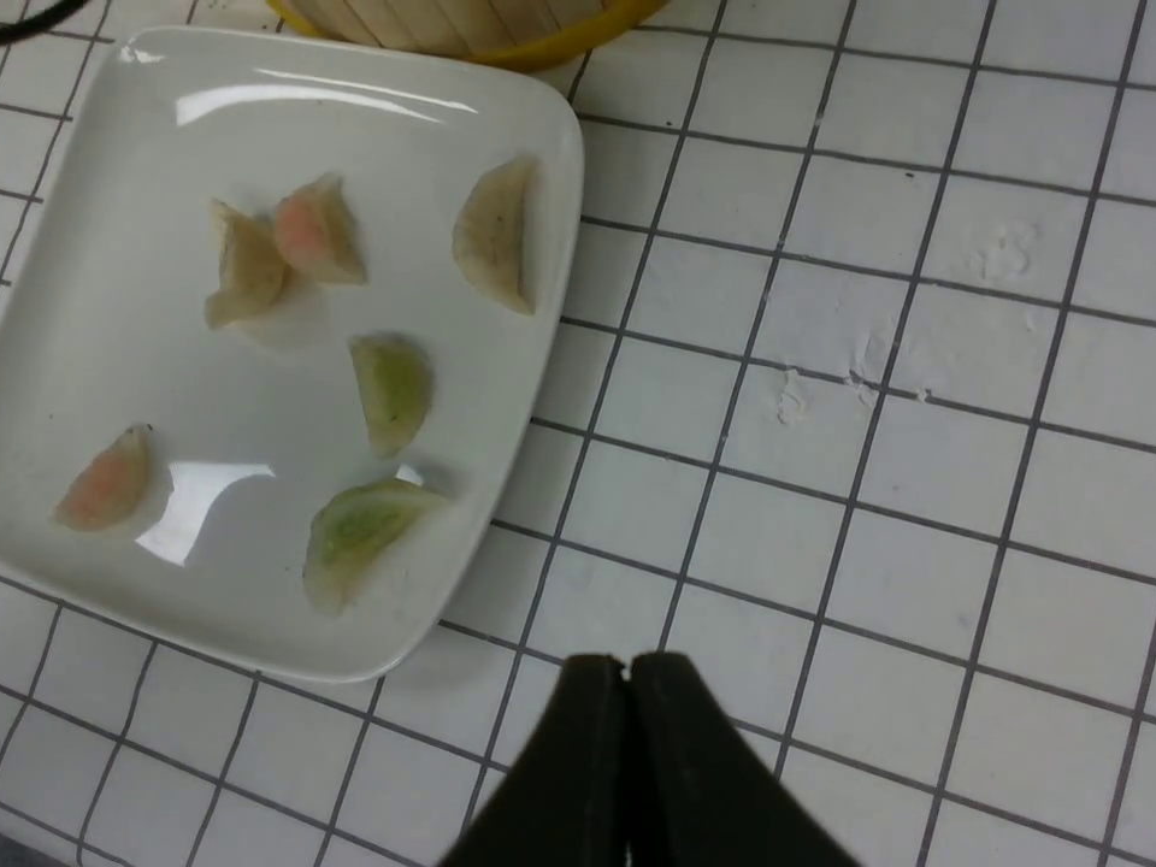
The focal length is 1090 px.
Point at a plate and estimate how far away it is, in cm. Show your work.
Location: (224, 116)
Edges: (159, 634), (390, 52)
Apparent span = sqrt((390 - 159)^2 + (634 - 52)^2) = 626 px
Actual span: about 24.1 cm
Depth = focal length * actual span / apparent span = 1090 * 24.1 / 626 = 42.0 cm
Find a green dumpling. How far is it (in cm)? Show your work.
Location: (375, 509)
Edges: (304, 588), (405, 481)
Apparent span = sqrt((405 - 304)^2 + (588 - 481)^2) = 147 px
Actual span: about 5.2 cm
Depth = focal length * actual span / apparent span = 1090 * 5.2 / 147 = 38.6 cm
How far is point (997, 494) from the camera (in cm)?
34.7
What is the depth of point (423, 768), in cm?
38.1
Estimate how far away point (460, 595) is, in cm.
39.2
